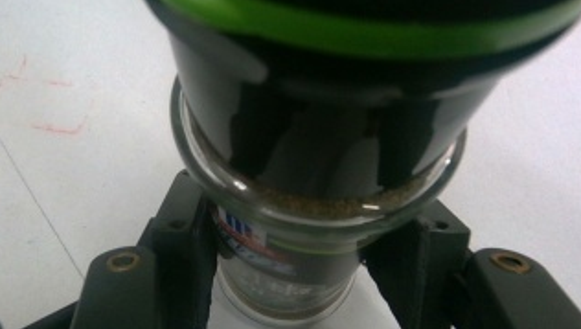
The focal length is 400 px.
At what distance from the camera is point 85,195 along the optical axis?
0.428ft

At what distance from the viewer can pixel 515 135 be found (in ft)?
0.516

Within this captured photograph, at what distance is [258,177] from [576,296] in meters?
0.123

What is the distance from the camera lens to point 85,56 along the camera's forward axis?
0.163 m

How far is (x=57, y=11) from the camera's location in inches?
6.94

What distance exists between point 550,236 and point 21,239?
17.2cm

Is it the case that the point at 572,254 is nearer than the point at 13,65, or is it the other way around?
the point at 572,254

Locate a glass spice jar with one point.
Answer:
(284, 256)

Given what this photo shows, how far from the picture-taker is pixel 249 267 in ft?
0.233

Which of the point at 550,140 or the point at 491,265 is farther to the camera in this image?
the point at 550,140

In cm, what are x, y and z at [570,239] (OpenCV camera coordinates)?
(9.0, 2.4, 13.6)

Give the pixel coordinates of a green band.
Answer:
(363,26)

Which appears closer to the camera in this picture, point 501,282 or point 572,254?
point 501,282

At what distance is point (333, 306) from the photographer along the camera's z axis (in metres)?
0.115

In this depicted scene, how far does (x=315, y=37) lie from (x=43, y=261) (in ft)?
0.400

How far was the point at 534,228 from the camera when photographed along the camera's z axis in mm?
138

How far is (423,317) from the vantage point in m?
0.074

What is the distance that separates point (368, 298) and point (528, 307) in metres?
0.067

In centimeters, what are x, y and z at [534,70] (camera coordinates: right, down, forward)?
(10.1, -3.9, 17.6)
